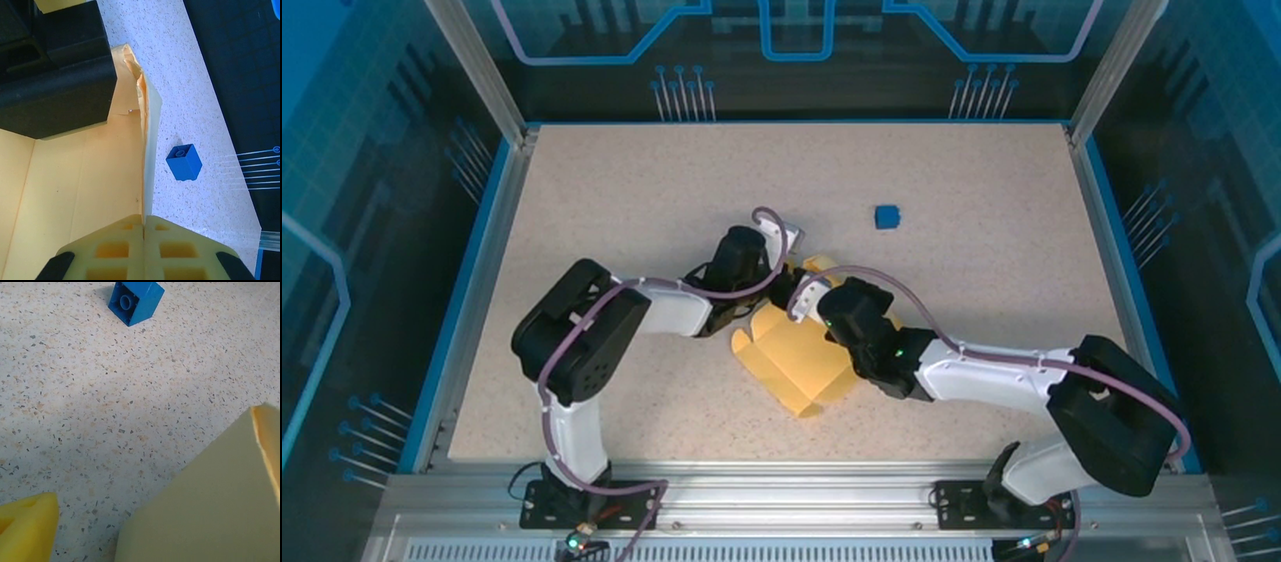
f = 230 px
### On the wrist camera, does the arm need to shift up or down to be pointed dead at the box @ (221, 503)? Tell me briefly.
Move the hand up.

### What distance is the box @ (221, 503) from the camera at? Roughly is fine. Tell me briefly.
Maybe 6 cm.

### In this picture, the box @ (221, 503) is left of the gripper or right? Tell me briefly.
The answer is right.

